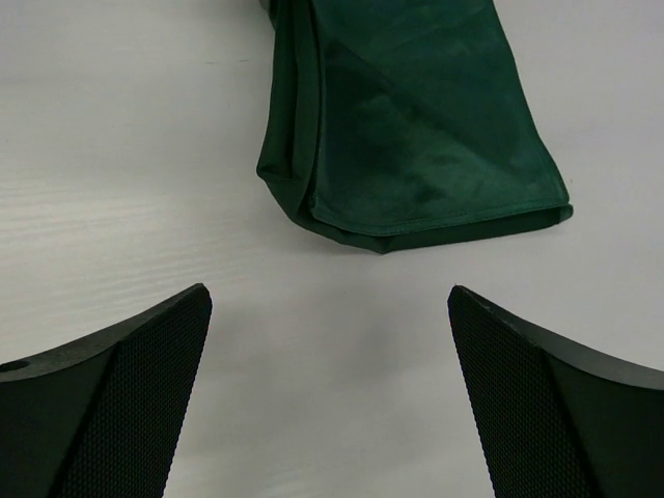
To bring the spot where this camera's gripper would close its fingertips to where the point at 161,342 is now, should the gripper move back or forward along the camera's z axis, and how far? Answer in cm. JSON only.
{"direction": "back", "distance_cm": 3.8}

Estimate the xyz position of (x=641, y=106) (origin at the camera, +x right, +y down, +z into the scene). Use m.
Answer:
(0.247, -0.114, 0.322)

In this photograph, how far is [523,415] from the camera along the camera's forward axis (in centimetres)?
9.4

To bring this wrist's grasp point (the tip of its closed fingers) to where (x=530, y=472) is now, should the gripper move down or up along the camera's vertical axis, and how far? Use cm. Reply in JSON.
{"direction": "down", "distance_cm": 3.3}

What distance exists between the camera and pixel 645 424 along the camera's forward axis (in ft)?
0.19

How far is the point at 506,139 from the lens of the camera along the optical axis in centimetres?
28.0

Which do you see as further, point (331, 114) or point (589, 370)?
point (331, 114)

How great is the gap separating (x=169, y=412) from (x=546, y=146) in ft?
0.95

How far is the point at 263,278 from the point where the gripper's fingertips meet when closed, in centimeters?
7.9

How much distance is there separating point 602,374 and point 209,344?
0.575ft

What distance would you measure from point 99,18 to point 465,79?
237 millimetres

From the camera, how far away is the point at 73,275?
0.655ft

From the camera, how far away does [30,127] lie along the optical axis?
21.3cm

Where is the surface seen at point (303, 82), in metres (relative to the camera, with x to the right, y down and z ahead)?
(-0.013, -0.071, 0.174)

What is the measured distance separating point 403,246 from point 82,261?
172 millimetres

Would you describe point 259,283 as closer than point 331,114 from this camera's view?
Yes

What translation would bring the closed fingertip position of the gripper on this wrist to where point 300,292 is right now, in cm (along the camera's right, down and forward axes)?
(-1.5, 0.6, 7.4)

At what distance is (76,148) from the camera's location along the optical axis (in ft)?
0.70

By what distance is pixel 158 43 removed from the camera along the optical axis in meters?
0.24

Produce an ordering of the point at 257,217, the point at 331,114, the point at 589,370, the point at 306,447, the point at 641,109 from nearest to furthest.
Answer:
the point at 589,370
the point at 306,447
the point at 257,217
the point at 331,114
the point at 641,109

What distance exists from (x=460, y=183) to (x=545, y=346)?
0.605 ft

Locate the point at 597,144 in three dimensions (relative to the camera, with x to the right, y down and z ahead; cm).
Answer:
(19.7, -7.8, 30.1)

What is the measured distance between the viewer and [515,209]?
0.869ft

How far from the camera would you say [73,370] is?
0.08 meters

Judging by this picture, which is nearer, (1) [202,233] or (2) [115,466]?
(2) [115,466]

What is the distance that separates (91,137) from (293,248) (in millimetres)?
125

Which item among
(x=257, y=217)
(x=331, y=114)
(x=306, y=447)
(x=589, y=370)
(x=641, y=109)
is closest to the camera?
(x=589, y=370)
